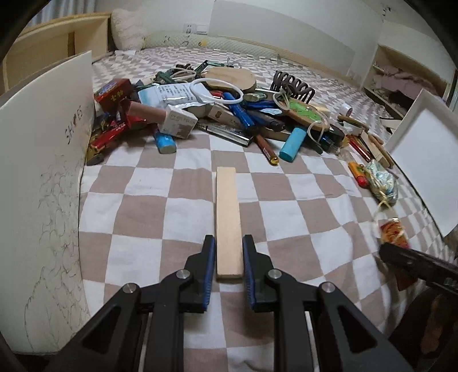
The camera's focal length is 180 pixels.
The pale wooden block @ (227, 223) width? 19 mm
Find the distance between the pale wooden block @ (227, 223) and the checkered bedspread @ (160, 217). 52 mm
